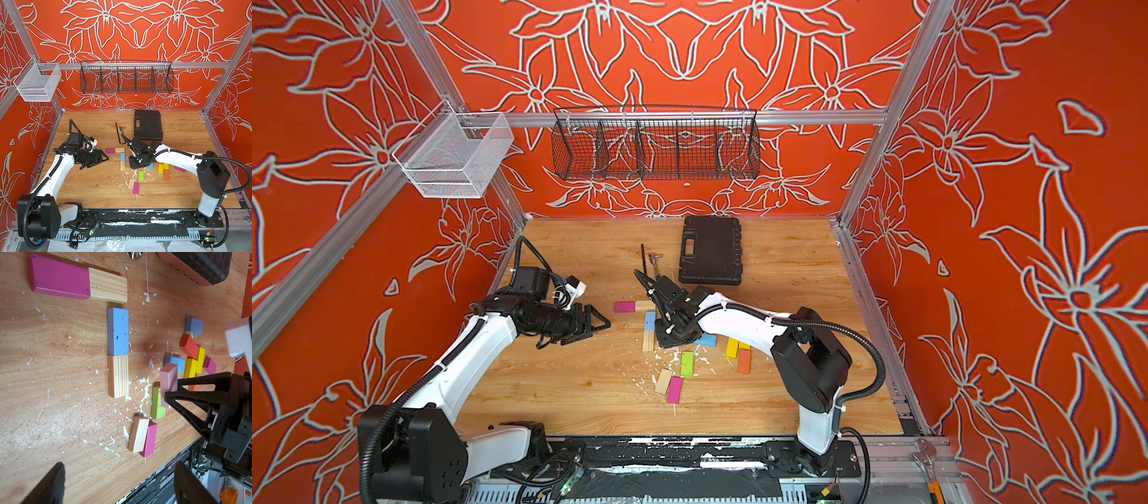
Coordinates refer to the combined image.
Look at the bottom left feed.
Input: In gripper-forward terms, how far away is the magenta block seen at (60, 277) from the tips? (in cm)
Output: 12.6cm
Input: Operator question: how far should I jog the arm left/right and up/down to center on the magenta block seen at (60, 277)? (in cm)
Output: 6.1cm left, 10.3cm up
